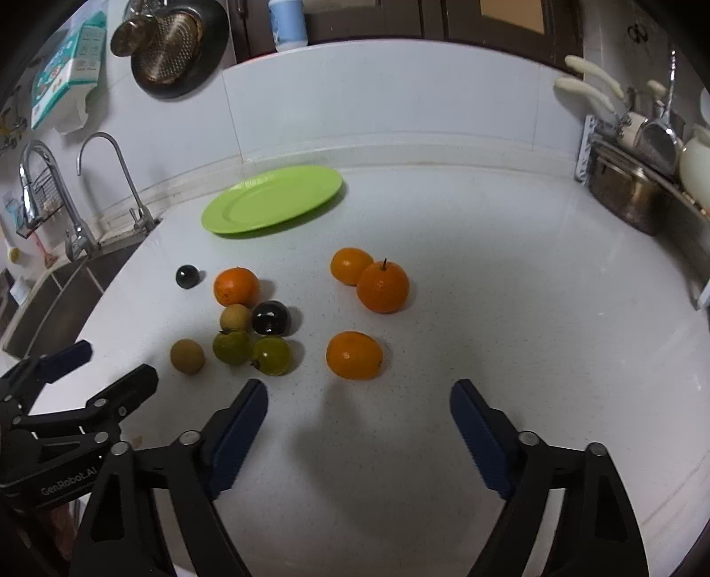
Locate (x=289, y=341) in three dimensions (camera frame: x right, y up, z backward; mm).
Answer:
(-53, -28, -203)

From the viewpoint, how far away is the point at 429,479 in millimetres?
127

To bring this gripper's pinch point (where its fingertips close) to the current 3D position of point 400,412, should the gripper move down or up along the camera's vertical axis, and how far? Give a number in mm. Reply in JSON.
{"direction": "down", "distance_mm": 29}

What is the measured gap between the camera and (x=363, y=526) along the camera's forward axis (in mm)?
111

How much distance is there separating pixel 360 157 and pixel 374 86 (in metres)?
0.14

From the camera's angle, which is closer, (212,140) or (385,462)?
(385,462)

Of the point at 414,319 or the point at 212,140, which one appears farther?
the point at 212,140

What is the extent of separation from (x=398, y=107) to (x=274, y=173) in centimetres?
25.1

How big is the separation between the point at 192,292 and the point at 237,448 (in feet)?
0.78

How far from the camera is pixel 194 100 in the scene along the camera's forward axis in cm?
33.8

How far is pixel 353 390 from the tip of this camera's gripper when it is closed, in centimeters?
4.6

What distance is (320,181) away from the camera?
38.9 cm

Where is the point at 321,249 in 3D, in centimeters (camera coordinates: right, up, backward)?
(-3.9, 5.9, -28.2)

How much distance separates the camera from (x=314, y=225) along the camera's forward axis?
31.8 centimetres

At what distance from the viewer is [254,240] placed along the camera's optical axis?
31.2 cm

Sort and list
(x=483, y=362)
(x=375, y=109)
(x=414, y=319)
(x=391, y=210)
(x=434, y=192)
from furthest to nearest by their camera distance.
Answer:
(x=375, y=109), (x=434, y=192), (x=391, y=210), (x=414, y=319), (x=483, y=362)

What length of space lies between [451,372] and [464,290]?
0.08 meters

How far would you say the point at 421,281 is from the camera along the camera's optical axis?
0.23 meters

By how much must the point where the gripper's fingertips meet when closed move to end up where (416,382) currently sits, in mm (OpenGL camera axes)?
(37, -14, -42)

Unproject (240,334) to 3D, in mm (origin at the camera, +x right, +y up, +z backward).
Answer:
(-85, -21, -183)

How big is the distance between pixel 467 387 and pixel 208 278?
0.28 metres

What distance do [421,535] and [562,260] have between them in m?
0.29

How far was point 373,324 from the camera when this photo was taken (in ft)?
0.68

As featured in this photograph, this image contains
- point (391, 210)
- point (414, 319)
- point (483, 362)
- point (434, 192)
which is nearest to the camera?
point (483, 362)

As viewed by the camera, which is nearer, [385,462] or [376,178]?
[385,462]

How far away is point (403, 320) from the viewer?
0.21 meters

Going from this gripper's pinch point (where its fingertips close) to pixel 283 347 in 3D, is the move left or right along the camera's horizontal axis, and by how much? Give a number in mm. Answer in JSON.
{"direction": "left", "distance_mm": 51}
